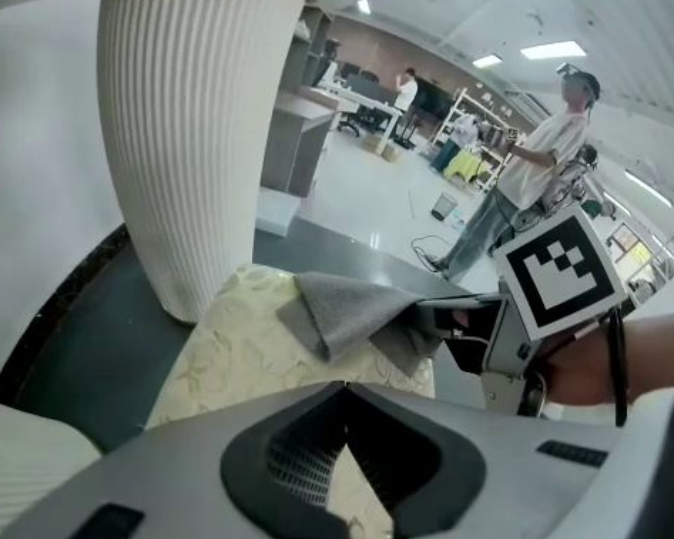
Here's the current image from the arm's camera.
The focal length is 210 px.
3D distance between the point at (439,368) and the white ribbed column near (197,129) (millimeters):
952
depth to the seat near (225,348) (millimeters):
158
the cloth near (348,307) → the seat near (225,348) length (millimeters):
117
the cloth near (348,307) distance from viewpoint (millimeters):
209
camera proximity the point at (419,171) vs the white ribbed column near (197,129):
white ribbed column near (197,129)
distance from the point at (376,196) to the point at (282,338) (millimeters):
2302
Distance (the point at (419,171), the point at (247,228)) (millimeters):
3939
